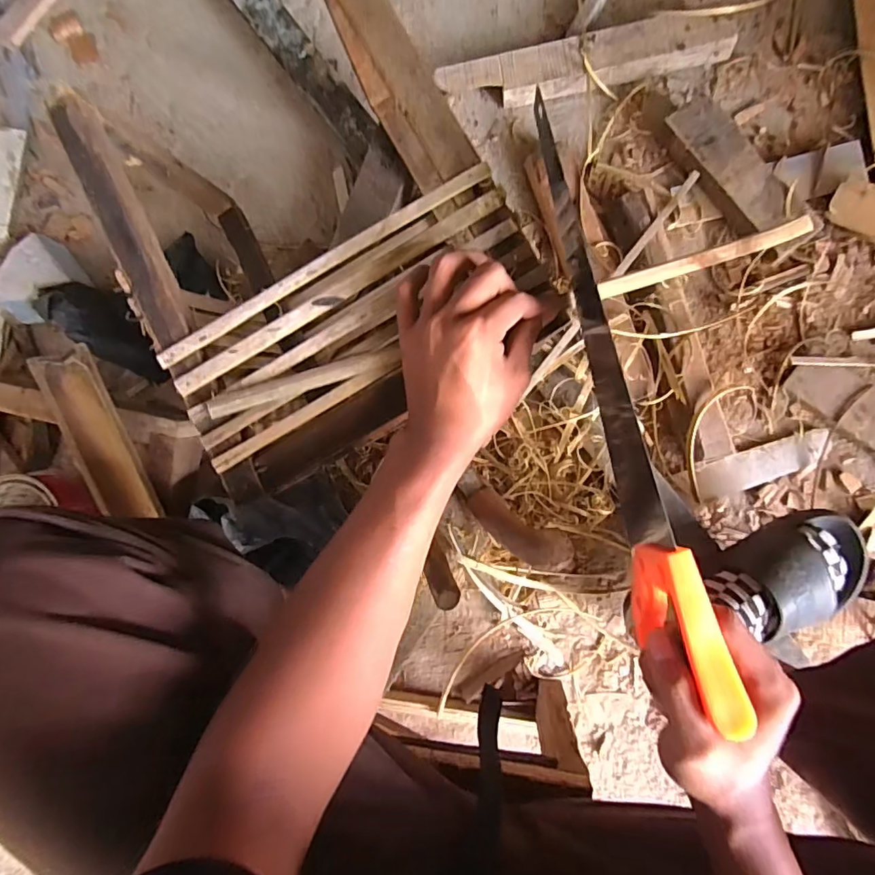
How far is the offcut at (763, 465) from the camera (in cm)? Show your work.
Edge pixels: (697, 485), (828, 446)
Actual size: about 18.1 cm
Size in the image = sqrt((828 - 697)^2 + (485 - 446)^2) = 137 px
Focal length: about 500 px
Depth = focal length * actual size / size in the image = 500 * 18.1 / 137 = 66.1 cm
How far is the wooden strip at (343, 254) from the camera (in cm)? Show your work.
Edge pixels: (162, 362), (486, 166)
Actual size: about 29.3 cm
Size in the image = sqrt((486 - 162)^2 + (362 - 166)^2) = 379 px
Depth = focal length * actual size / size in the image = 500 * 29.3 / 379 = 38.7 cm
